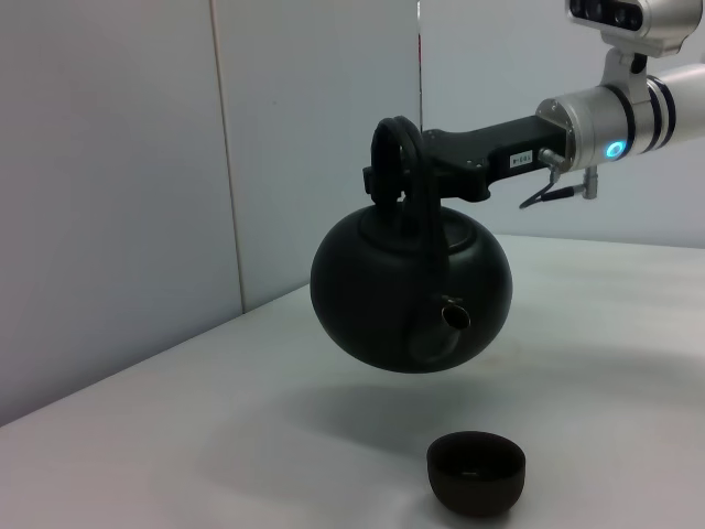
Input: Can you tell how far point [561, 468] is from the camera? Give it in cm. Digits only.
Output: 39.3
Input: What distance is point [207, 483] from the camera at? Give it in cm. Digits only.
Output: 40.3
Input: Tell me the distance from the camera to point [318, 194]. Give it in cm. Digits only.
Output: 78.8
Input: Give me the depth of point [640, 205]. Give it in cm. Digits only.
Output: 85.8
